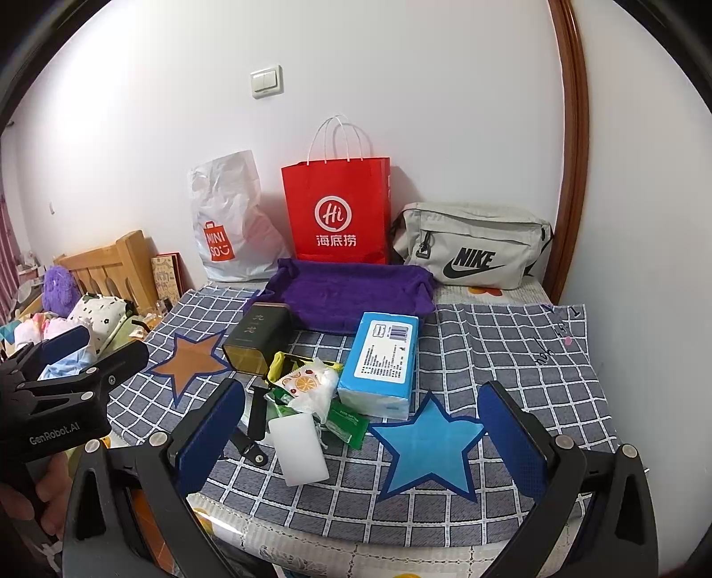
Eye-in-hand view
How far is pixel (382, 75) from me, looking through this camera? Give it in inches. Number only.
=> 19.2
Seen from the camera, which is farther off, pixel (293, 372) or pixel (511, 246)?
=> pixel (511, 246)
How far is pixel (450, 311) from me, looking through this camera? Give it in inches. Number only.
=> 20.5
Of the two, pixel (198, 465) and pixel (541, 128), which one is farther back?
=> pixel (541, 128)
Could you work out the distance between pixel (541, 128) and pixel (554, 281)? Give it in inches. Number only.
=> 17.1
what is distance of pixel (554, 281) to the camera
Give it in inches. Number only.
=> 25.9
